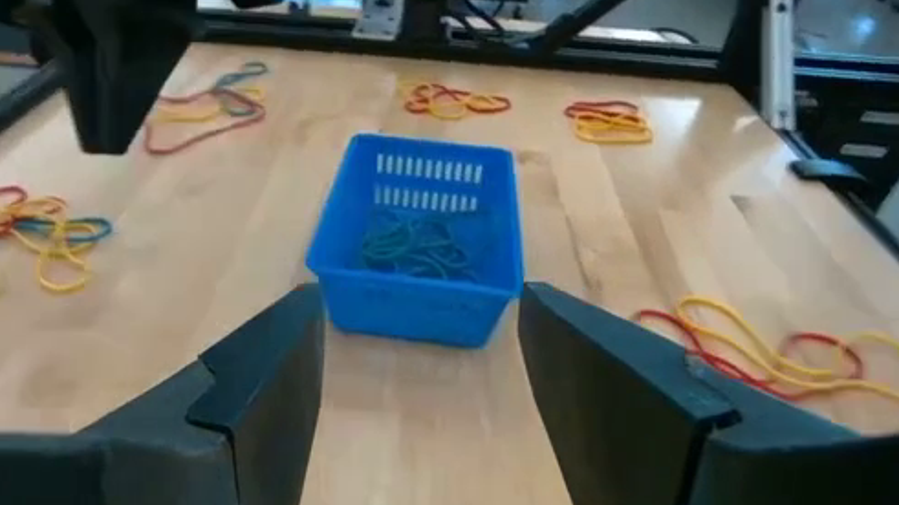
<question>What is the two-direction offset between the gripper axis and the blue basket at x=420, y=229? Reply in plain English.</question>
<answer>It's 2.6 cm to the right and 9.7 cm down.</answer>
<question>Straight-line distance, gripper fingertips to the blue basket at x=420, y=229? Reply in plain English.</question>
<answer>Looks like 31.2 cm.</answer>
